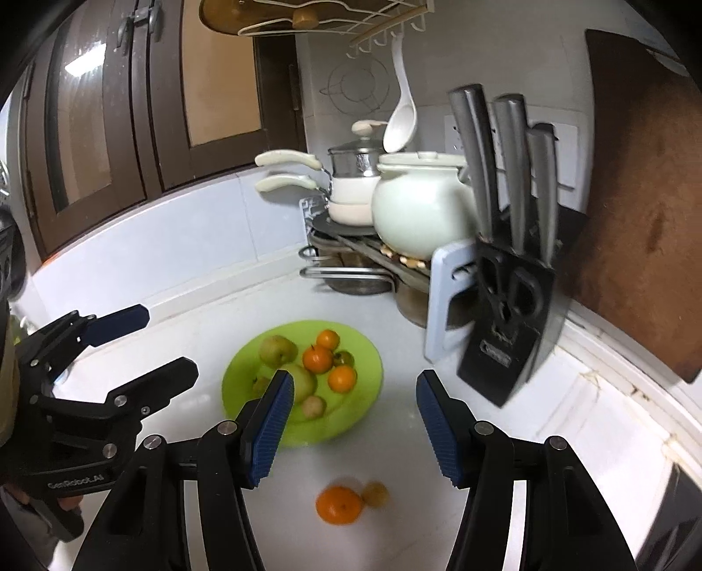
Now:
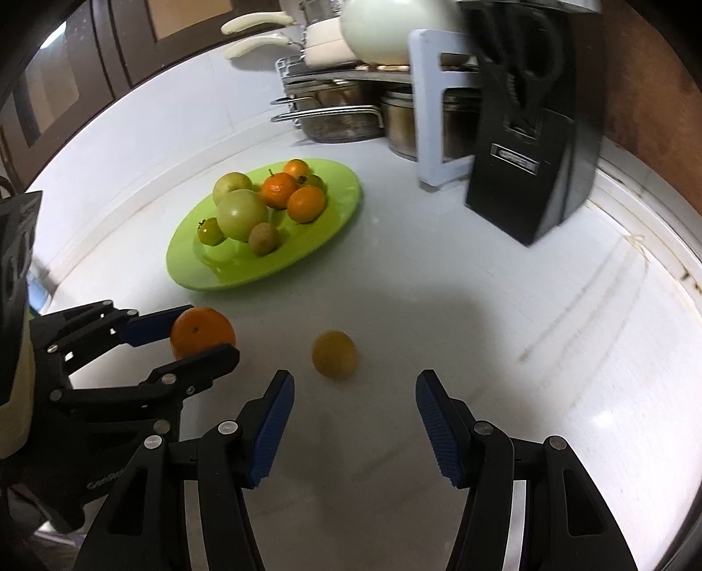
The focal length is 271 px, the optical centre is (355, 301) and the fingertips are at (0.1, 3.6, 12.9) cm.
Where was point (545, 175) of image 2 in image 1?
[515, 367]
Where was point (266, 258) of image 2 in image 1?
[316, 423]
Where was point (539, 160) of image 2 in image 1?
[512, 357]
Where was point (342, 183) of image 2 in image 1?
[366, 356]
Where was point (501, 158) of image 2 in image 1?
[486, 353]
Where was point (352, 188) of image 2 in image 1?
[375, 363]
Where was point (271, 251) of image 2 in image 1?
[318, 417]
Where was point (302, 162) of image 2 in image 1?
[333, 333]
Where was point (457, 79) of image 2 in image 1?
[463, 283]
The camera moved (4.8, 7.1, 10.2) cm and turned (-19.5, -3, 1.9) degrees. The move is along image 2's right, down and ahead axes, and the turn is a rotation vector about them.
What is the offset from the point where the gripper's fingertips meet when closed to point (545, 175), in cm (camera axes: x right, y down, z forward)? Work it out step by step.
In image 1: (515, 367)
Lens distortion: too large to triangulate
Depth ≈ 14.6 cm
Right of the camera ≈ 13.9 cm
Down from the camera ≈ -9.3 cm
Offset = (right, down, depth) - fingertips = (13.9, -9.3, 14.6) - (0.1, 3.6, 12.9) = (13.8, -12.9, 1.7) cm
Between the fingers? no
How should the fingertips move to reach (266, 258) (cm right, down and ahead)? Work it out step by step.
In image 1: (316, 423)
Lens distortion: small
Corrected for the turn = (316, 423) rotated by (19.5, 3, -1.9) degrees = (335, 324)
Parallax in x = 335 - 266 = 69 px
Pixels from centre = 335 - 355 = -20 px
Depth = (focal length × move right - pixels from centre × move ahead) / parallax = (271 × 4.8 - (-20) × 10.2) / 69 = (1300.8 - (-204)) / 69 = 1504.8 / 69 = 21.8 cm
Right of the camera ≈ -7.5 cm
Down from the camera ≈ -3.6 cm
Offset = (right, down, depth) - fingertips = (-7.5, -3.6, 21.8) - (0.1, 3.6, 12.9) = (-7.6, -7.2, 8.9) cm
Between the fingers? no
